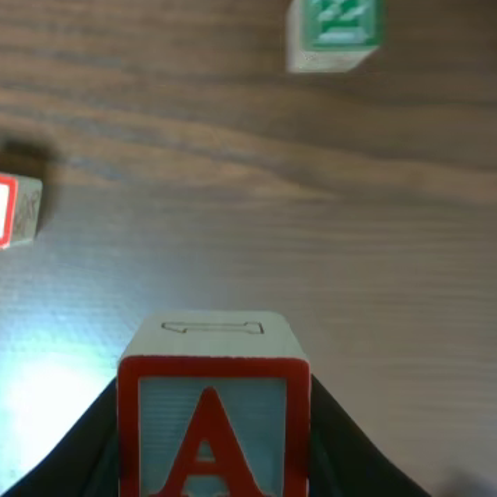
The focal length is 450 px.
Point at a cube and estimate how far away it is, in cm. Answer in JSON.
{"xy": [215, 379], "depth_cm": 7.2}
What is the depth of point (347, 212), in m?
0.22
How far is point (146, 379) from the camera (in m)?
0.07
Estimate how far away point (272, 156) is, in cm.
21.4
